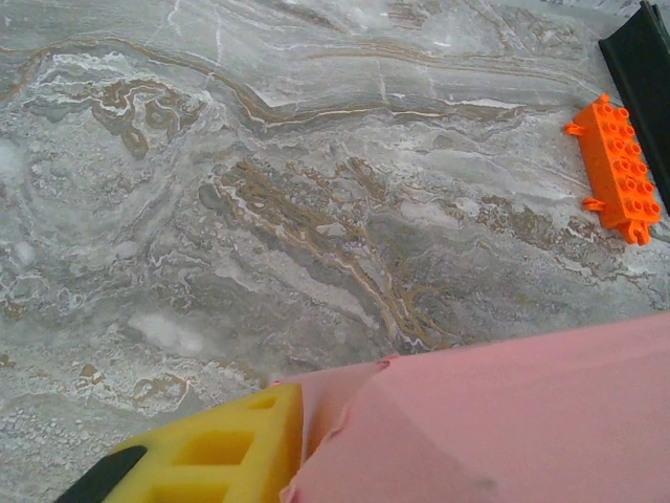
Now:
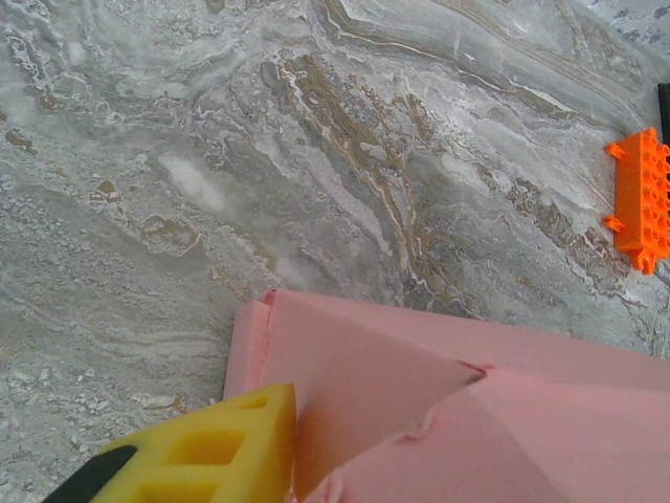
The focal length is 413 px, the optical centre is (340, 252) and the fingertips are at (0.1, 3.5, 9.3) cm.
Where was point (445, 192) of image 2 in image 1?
[414, 242]
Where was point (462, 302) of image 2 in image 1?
[462, 346]
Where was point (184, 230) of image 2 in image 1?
[172, 382]
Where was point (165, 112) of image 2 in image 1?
[122, 275]
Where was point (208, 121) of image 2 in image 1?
[165, 266]
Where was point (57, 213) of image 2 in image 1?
[49, 414]
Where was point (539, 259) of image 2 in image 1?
[529, 270]
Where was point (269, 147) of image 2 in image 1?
[229, 268]
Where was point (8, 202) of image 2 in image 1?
[2, 422]
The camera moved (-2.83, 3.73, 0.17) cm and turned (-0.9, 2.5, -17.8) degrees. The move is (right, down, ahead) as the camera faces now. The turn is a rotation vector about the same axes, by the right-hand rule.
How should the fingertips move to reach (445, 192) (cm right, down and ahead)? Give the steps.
Match in image 1: (414, 242)
Lens distortion: small
With the camera's turn undone = (414, 242) rotated by (0.9, -2.5, 17.8) degrees = (396, 256)
Disparity in y = 256 − 192 = 64 px
Pixels from centre = 256 − 252 = 4 px
Depth = (focal length × move down − pixels from centre × move ahead) / disparity = (413 × 3.73 − 4 × 0.17) / 64 = (1540.49 − 0.68) / 64 = 1539.81 / 64 = 24.1 cm
Right of the camera = (x − centre x) × depth / focal length = (445 − 340) × 24.1 / 413 = 6.1 cm
Down from the camera = (y − centre y) × depth / focal length = (192 − 252) × 24.1 / 413 = -3.5 cm
From the fingertips = (right, down, depth) − fingertips = (6.1, -3.5, 24.1) − (0.1, 3.5, 9.3) = (6.0, -7.0, 14.8) cm
Is that point where the fingertips would close? no
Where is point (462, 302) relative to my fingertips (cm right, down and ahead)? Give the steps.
Match in image 1: (462, 346)
Lens distortion: small
With the camera's turn undone = (462, 346) rotated by (0.9, -2.5, 17.8) degrees = (410, 368)
Disparity in y = 368 − 302 = 66 px
Pixels from centre = 368 − 252 = 116 px
Depth = (focal length × move down − pixels from centre × move ahead) / disparity = (413 × 3.73 − 116 × 0.17) / 66 = (1540.49 − 19.72) / 66 = 1520.77 / 66 = 23.0 cm
Right of the camera = (x − centre x) × depth / focal length = (462 − 340) × 23.0 / 413 = 6.8 cm
Down from the camera = (y − centre y) × depth / focal length = (302 − 252) × 23.0 / 413 = 2.8 cm
From the fingertips = (right, down, depth) − fingertips = (6.8, 2.8, 23.0) − (0.1, 3.5, 9.3) = (6.7, -0.7, 13.7) cm
Is that point where the fingertips would close? no
